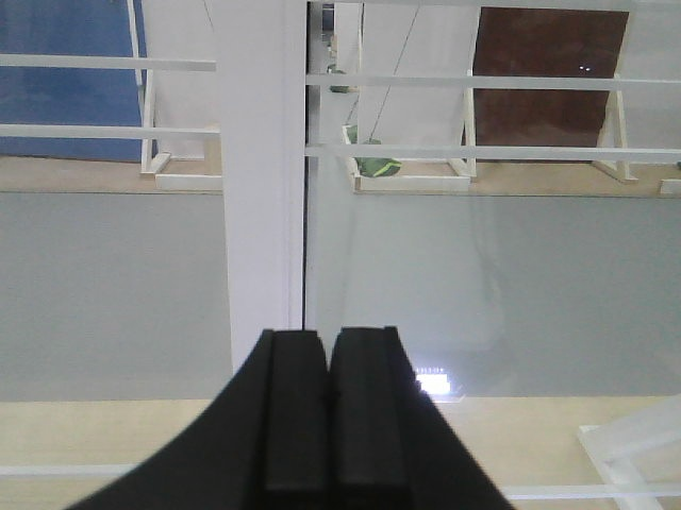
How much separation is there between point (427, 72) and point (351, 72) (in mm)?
70

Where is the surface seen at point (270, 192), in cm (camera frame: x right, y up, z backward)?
(-5.7, 3.7, -51.2)

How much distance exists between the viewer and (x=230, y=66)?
0.460 m

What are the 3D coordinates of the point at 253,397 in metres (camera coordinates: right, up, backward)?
(-0.013, -0.028, -0.088)

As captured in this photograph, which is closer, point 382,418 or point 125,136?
point 382,418

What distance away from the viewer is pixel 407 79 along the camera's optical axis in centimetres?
49.6

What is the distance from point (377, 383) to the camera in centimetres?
9.2

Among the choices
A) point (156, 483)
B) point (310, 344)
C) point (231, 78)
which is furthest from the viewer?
point (231, 78)

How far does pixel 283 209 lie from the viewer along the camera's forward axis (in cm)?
52.2

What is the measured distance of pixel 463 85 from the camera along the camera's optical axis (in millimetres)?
504

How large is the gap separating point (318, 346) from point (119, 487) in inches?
1.68

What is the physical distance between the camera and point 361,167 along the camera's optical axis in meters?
0.565

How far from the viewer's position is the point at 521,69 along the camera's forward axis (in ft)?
1.628

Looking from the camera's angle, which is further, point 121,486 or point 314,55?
point 314,55

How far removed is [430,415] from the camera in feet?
0.289

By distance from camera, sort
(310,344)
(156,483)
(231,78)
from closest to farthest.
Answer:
(156,483), (310,344), (231,78)

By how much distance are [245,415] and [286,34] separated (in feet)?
1.382

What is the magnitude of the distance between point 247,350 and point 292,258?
5.15 inches

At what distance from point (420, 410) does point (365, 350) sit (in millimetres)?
17

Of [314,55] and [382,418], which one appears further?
[314,55]

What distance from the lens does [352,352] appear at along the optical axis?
0.328ft

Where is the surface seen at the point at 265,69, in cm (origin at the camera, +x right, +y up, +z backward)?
(-5.7, 14.2, -46.4)

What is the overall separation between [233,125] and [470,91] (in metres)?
0.228
